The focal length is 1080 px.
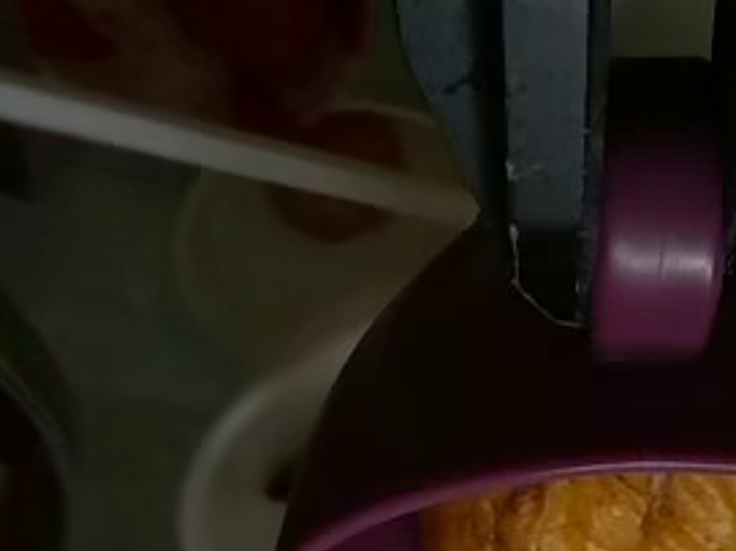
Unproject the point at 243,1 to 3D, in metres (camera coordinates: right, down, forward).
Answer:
(-0.048, -0.108, 0.465)

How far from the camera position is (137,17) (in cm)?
47.0

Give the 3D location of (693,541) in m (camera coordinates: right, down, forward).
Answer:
(0.042, 0.035, 0.134)

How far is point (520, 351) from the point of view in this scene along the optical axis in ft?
0.35

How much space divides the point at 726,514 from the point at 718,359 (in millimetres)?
37

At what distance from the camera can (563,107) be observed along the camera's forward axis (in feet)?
0.25

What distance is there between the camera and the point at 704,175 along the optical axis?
8.5 cm

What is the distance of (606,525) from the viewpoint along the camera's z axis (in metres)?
0.14

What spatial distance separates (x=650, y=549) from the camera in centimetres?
13.7

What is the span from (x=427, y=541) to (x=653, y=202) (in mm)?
89

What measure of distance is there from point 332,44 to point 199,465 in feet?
0.70

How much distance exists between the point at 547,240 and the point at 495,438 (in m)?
0.02

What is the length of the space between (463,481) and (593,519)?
44mm

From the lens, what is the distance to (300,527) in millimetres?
126

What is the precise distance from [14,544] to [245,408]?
7.0 cm

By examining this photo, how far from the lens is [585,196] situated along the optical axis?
3.24 inches

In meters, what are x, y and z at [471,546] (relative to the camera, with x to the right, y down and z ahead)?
(0.014, 0.038, 0.150)

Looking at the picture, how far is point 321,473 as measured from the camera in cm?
12.8
